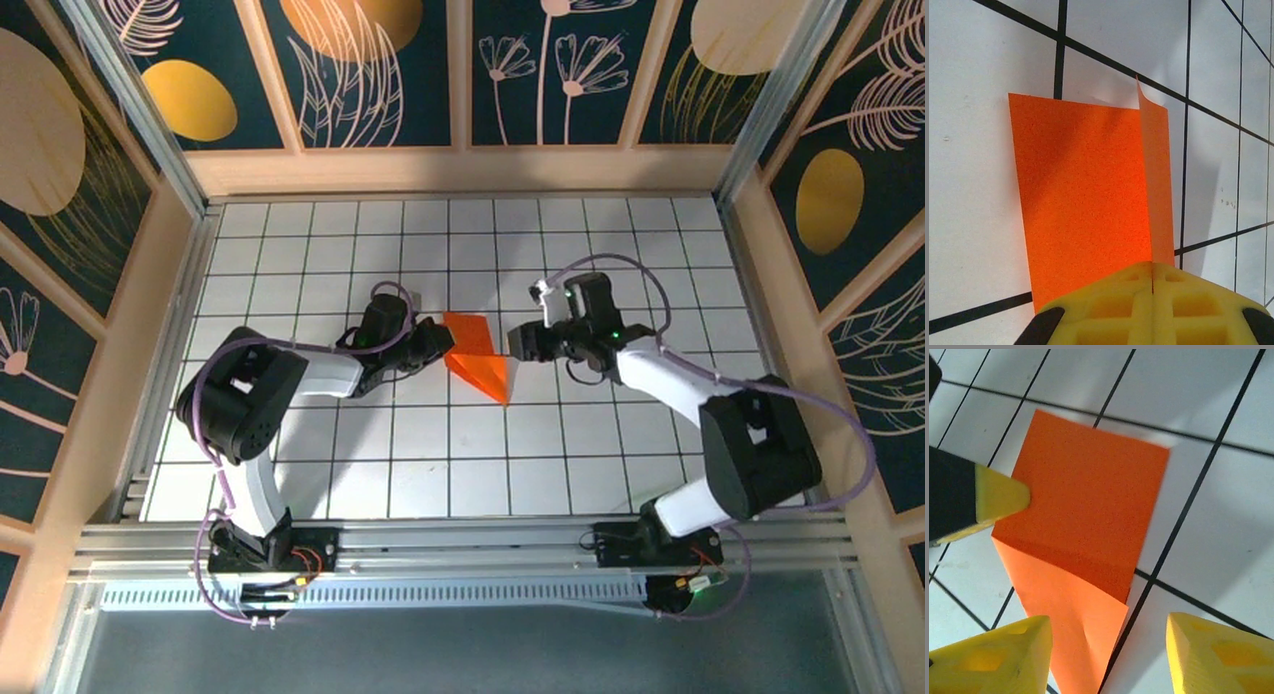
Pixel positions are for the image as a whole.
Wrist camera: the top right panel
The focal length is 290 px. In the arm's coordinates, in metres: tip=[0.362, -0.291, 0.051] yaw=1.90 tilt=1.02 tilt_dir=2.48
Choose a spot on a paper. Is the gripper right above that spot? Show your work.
Paper: pixel (1088, 186)
Spot straight below the gripper: (1077, 259)
Error right in the picture ≈ 0.005 m
Error up in the picture ≈ 0.029 m
Picture right, in the arm's axes = (cos(yaw), sin(yaw)) = (cos(1.90), sin(1.90)) = (-0.323, 0.946)
Picture up, in the arm's axes = (-sin(yaw), cos(yaw)) = (-0.946, -0.323)
Move = error right * picture right + error up * picture up = 0.005 * (-0.323, 0.946) + 0.029 * (-0.946, -0.323) = (-0.029, -0.005) m
New position = tip + move = (0.362, -0.291) + (-0.029, -0.005) = (0.333, -0.296) m
Length of the move = sqrt((-0.029)^2 + (-0.005)^2) = 0.029 m
Lined up (within 0.02 m)? 0.029 >= 0.02, so no
